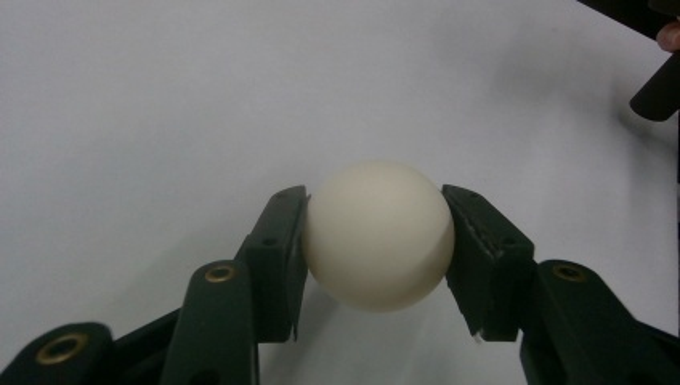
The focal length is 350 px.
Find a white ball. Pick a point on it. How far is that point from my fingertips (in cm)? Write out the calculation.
Where the fingertips would meet: at (369, 215), depth: about 11.4 cm
White ball: at (379, 225), depth: about 7.0 cm
Forward = object depth - fingertip depth = 7.0 - 11.4 = -4.4 cm
Right of the fingertips: about -0.2 cm
Down from the fingertips: about -0.1 cm
Straight-line distance = sqrt(forward^2 + right^2 + down^2) = sqrt((-4.4)^2 + (-0.2)^2 + (-0.1)^2) = 4.4 cm
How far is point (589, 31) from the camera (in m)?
0.321
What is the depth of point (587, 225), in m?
0.184
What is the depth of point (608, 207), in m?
0.195
